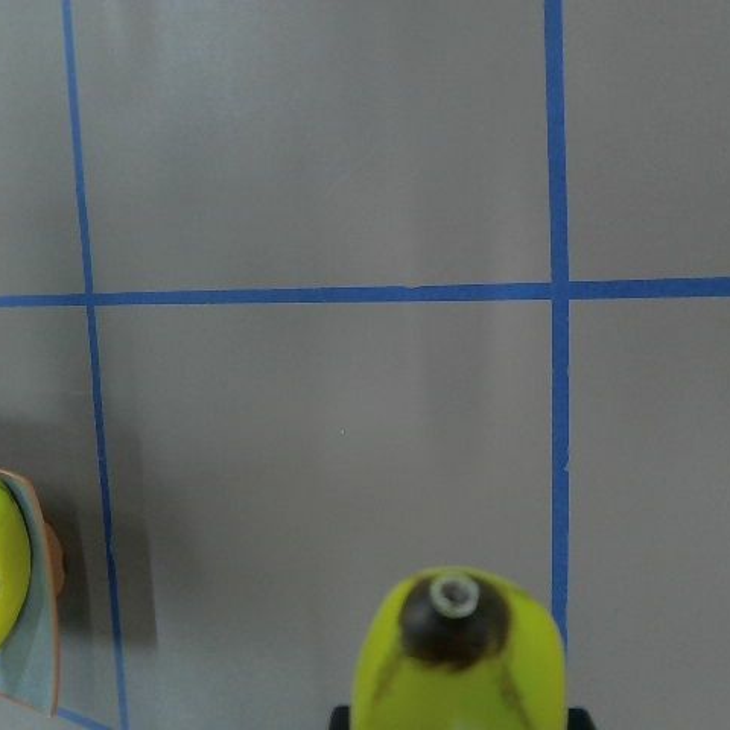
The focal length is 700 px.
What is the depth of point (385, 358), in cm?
46.3
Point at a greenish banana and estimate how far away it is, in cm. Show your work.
Pixel: (461, 653)
Opposite edges: (362, 648), (561, 648)
Apparent size = 561 - 362 = 199 px
Physical size: about 4.0 cm
Depth = focal length * physical size / apparent size = 700 * 4.0 / 199 = 14.1 cm
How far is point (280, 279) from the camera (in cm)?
49.6
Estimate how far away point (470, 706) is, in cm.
12.5
